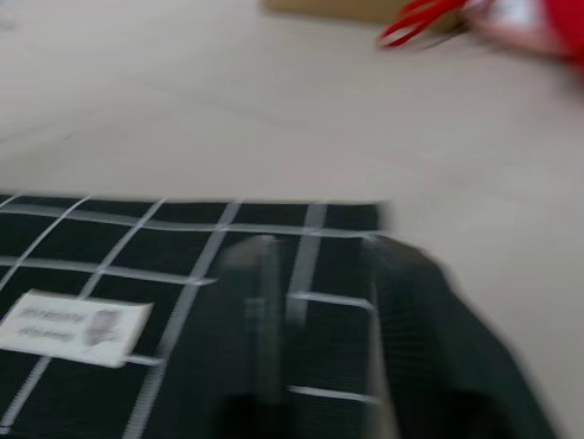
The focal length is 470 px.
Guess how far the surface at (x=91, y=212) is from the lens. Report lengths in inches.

8.4 in.

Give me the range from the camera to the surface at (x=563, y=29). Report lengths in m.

0.342 m.

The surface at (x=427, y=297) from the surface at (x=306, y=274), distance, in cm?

11.2 cm.

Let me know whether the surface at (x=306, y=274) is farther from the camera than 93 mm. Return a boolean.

True

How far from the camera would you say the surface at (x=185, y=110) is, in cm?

32.7 cm.

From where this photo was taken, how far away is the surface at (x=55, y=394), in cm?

14.2 cm.

